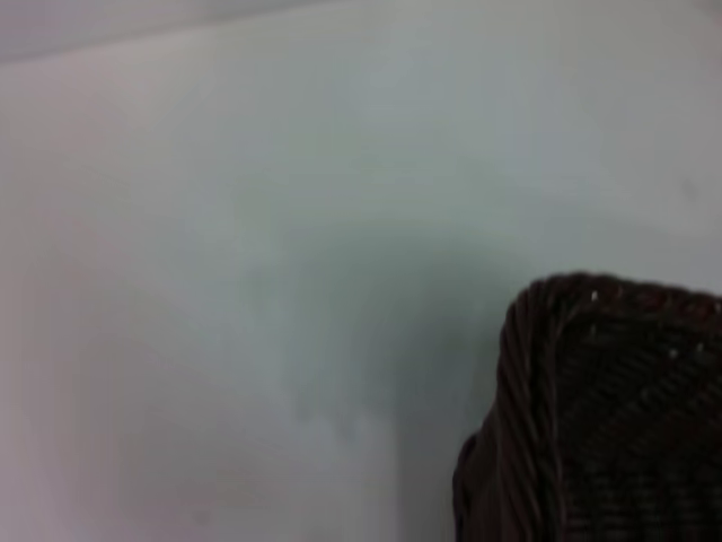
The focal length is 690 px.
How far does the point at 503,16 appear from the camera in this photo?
48.9 cm

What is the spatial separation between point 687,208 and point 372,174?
0.685ft

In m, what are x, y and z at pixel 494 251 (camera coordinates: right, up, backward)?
(0.078, 0.013, -0.378)

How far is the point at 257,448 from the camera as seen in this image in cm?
29.6

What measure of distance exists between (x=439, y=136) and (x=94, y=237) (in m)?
0.205

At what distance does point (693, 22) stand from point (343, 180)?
0.361m

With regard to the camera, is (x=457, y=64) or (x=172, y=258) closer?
(x=172, y=258)

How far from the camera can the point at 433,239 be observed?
0.371 metres

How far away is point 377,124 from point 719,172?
0.240 metres

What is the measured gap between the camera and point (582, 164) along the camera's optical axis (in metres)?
0.433

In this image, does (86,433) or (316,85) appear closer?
(86,433)

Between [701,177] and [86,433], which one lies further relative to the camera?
[701,177]

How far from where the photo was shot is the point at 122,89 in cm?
36.9

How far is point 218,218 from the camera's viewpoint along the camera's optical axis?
344 mm

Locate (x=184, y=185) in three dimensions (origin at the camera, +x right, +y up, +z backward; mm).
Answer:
(-86, 45, -349)

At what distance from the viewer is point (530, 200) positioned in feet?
1.329

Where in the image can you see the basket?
(598, 419)

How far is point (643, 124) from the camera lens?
0.470 metres
